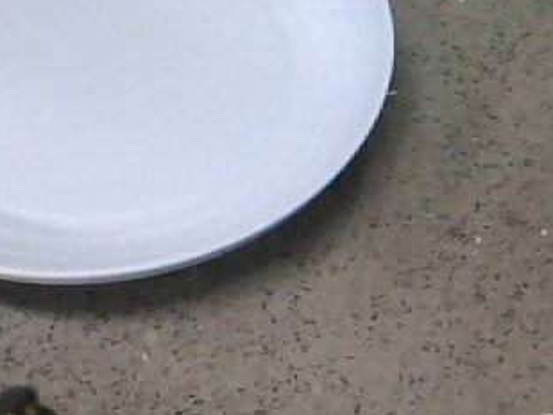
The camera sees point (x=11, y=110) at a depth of 33.8 cm.
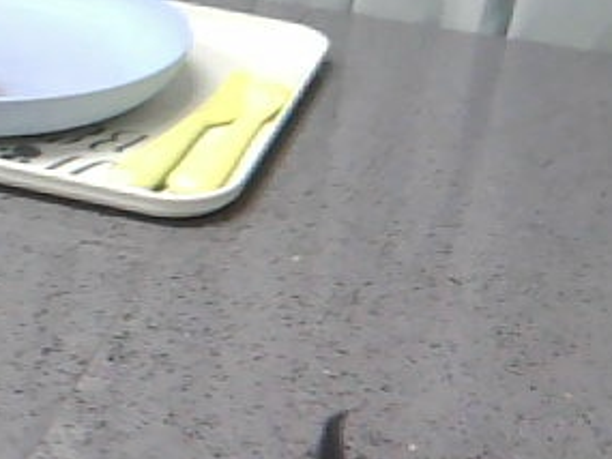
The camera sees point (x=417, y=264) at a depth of 45.1 cm.
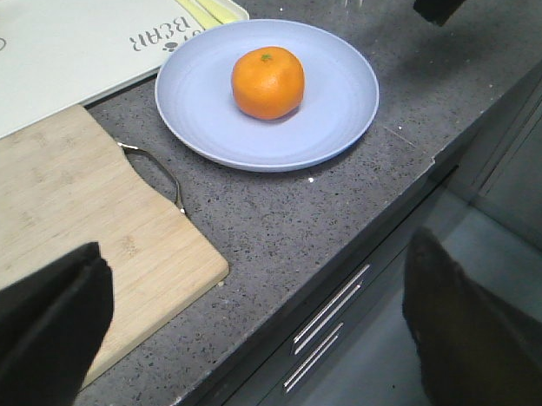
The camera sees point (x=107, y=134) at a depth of 40.1 cm.
